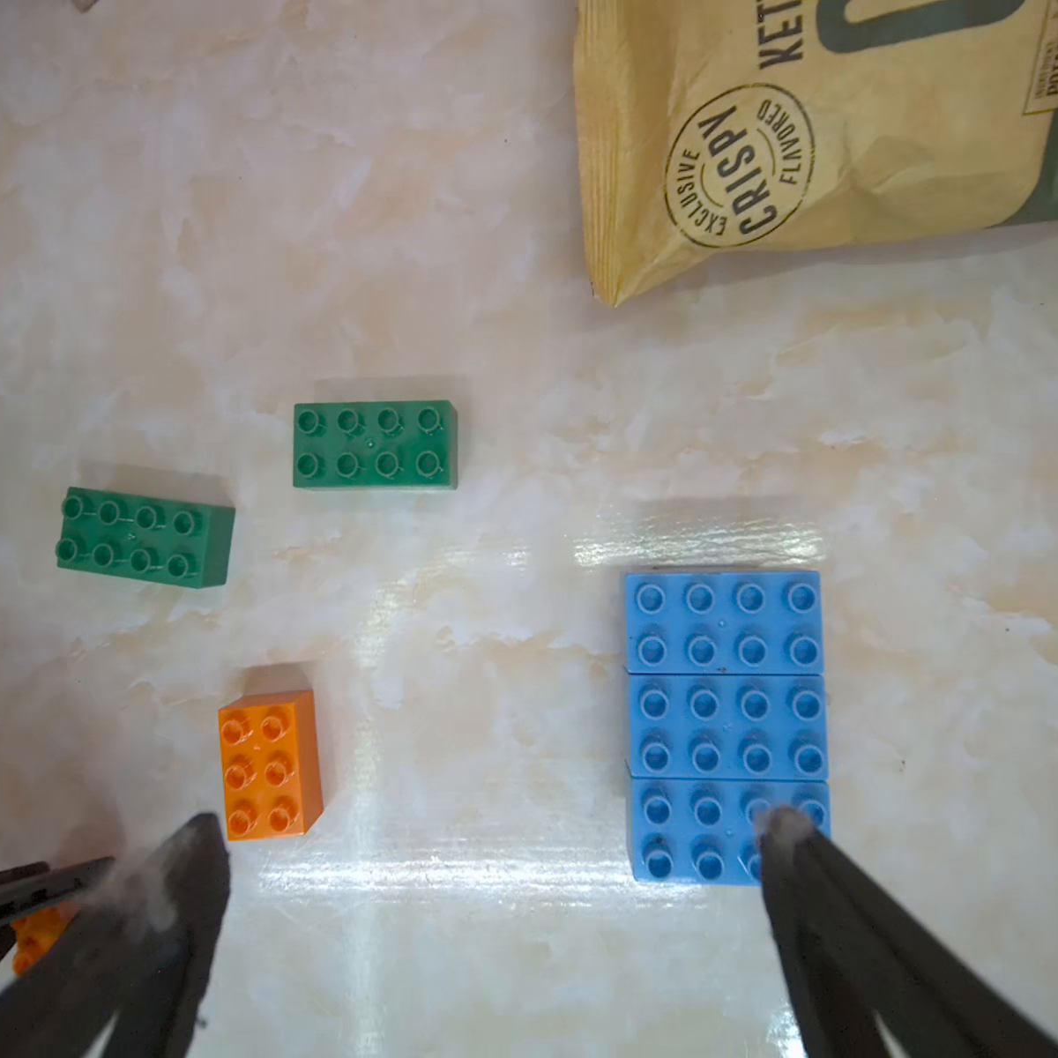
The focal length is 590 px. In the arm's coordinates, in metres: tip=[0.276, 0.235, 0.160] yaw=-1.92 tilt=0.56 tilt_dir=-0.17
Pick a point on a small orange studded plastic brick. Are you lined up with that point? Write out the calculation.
Small orange studded plastic brick: pixel (268, 736)
Where the gripper would land: (526, 681)
Error right in the picture ≈ -0.099 m
Error up in the picture ≈ -0.018 m
Picture right, in the arm's axes = (cos(yaw), sin(yaw)) = (cos(-1.92), sin(-1.92)) = (-0.342, -0.940)
Picture up, in the arm's axes = (-sin(yaw), cos(yaw)) = (0.940, -0.342)
Move = error right * picture right + error up * picture up = -0.099 * (-0.342, -0.940) + (-0.018) * (0.940, -0.342) = (0.017, 0.099) m
Goal = tip + move = (0.276, 0.235) + (0.017, 0.099) = (0.293, 0.334) m
Length of the move = sqrt(0.017^2 + 0.099^2) = 0.100 m
Lined up (within 0.02 m)? 0.100 >= 0.02, so no
